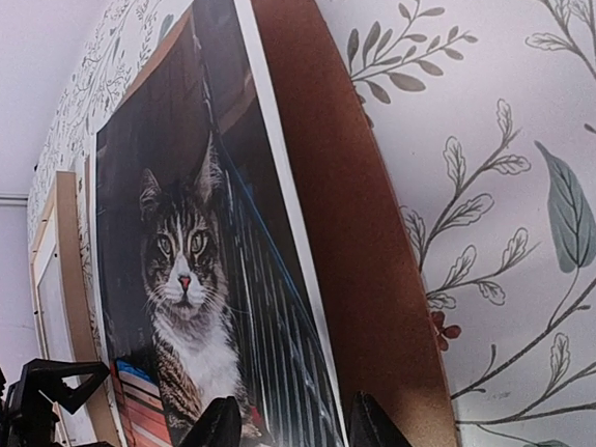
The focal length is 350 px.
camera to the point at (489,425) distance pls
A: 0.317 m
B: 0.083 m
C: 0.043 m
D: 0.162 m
B
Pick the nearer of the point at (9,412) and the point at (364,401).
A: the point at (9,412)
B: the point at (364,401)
B
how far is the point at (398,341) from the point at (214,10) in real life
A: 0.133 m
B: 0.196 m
B
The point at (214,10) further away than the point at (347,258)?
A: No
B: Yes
B
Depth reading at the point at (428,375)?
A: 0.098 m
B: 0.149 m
A
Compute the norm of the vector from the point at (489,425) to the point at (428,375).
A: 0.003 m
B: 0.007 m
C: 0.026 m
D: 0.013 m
C
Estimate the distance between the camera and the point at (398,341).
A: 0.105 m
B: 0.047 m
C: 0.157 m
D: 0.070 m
A
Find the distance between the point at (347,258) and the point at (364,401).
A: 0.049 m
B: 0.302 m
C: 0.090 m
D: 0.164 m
A
